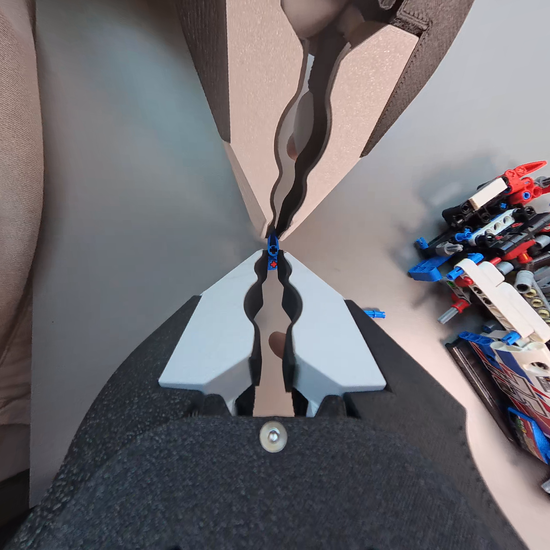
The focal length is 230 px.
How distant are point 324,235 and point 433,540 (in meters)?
0.151

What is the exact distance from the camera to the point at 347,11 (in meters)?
0.083

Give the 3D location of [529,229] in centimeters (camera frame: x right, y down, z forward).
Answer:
(15.8, -2.9, 14.4)

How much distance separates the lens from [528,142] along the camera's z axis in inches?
7.00

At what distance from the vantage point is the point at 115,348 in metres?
0.160

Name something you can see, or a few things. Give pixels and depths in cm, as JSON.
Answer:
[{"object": "printed booklet", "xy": [520, 396], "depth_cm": 15.6}, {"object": "connector", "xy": [273, 247], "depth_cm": 14.4}]

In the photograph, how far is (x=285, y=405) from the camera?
170 millimetres

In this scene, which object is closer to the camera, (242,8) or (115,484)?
(115,484)

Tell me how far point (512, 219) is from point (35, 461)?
0.365m

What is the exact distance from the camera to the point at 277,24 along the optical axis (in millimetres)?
70

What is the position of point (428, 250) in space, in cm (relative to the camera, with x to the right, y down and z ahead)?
(11.1, -1.8, 16.6)

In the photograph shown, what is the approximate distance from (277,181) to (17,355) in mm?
214

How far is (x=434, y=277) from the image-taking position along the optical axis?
0.499 ft

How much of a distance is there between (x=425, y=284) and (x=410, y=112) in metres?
0.128

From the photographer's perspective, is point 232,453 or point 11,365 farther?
point 11,365

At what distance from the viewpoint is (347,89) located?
3.33 inches

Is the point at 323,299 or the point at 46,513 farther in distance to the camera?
the point at 323,299

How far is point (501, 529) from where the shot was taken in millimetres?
41
